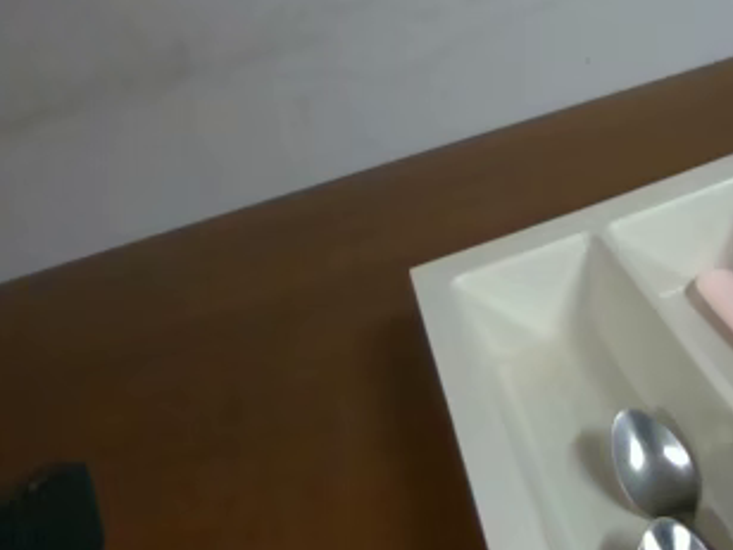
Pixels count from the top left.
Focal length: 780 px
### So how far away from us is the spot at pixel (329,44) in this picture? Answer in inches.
22.8 inches

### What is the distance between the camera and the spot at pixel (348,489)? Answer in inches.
13.7 inches

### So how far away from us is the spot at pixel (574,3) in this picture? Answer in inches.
21.9 inches

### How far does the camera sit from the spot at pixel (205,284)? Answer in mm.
555 millimeters

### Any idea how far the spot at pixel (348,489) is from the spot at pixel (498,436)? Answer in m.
0.099 meters

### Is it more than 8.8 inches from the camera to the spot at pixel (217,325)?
yes

